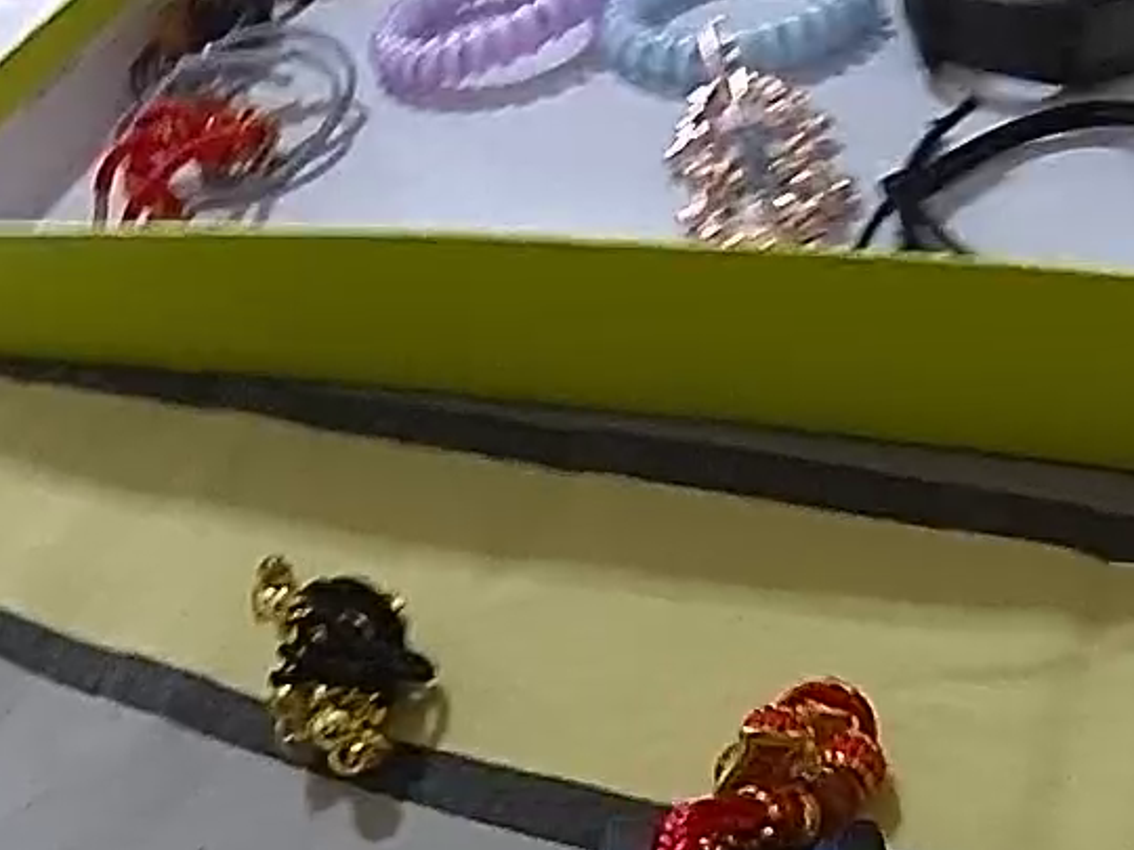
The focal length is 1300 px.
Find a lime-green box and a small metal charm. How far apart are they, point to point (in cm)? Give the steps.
Lime-green box: pixel (500, 252), depth ~ 15.7 cm
Small metal charm: pixel (347, 660), depth ~ 14.8 cm
Offset across the image ~ 5.3 cm
Depth offset = 15.7 - 14.8 = 0.9 cm
Total distance = sqrt(offset across the image**2 + depth offset**2) = sqrt(5.3**2 + 0.9**2) = 5.4 cm
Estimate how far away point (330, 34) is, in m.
0.274
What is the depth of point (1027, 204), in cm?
19.4
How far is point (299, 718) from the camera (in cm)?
14.7
